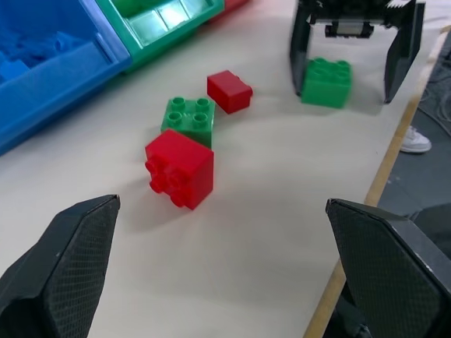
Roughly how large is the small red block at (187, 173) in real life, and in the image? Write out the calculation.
Real size ~ 4.3 cm
Endpoints: (146, 152), (212, 187)
Size in the image = sqrt((212 - 146)**2 + (187 - 152)**2) = 75 px
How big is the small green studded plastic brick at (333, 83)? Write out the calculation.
Real size ~ 3.3 cm
Endpoints: (304, 78), (351, 86)
Size in the image = sqrt((351 - 304)**2 + (86 - 78)**2) = 48 px
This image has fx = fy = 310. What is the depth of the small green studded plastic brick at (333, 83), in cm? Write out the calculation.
Depth = focal length * real size / size in the image = 310 * 3.3 / 48 = 21.3 cm
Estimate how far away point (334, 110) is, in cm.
22.8
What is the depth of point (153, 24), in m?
0.254
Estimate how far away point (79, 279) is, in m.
0.070
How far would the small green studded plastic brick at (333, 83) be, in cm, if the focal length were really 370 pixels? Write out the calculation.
Depth = focal length * real size / size in the image = 370 * 3.3 / 48 = 25.4 cm
